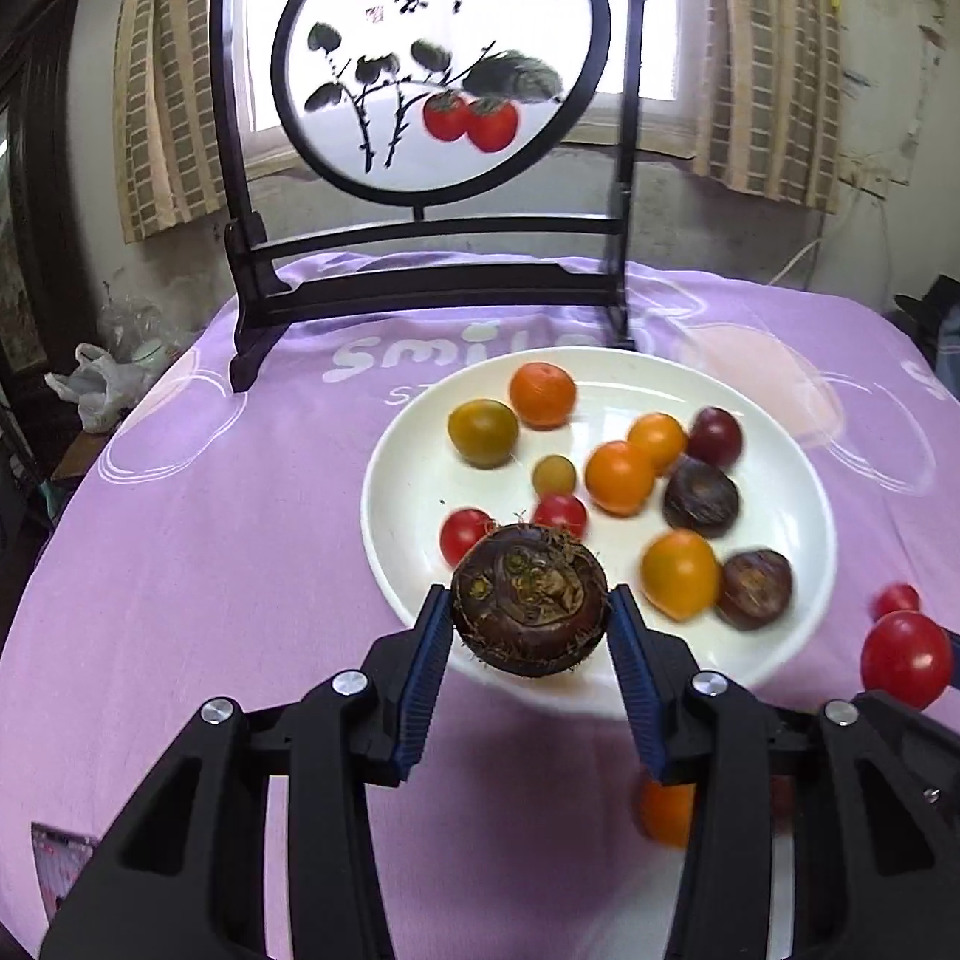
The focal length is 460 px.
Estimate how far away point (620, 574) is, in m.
0.22
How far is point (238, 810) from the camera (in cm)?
4.8
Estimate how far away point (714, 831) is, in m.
0.04
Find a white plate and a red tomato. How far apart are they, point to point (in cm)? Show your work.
White plate: pixel (417, 478), depth ~ 25.3 cm
Red tomato: pixel (467, 524), depth ~ 20.7 cm
Gap across the image ~ 4.1 cm
Depth gap = 25.3 - 20.7 = 4.6 cm
Straight-line distance = sqrt(gap across the image**2 + depth gap**2) = sqrt(4.1**2 + 4.6**2) = 6.2 cm
